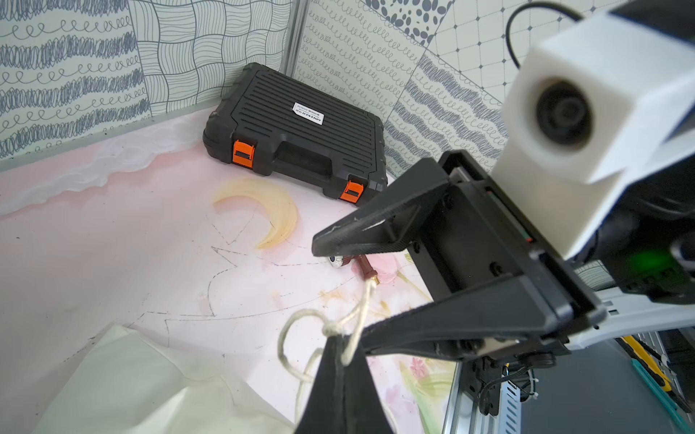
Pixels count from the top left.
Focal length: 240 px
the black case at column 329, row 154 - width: 35.4 cm
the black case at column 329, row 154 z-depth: 51.0 cm
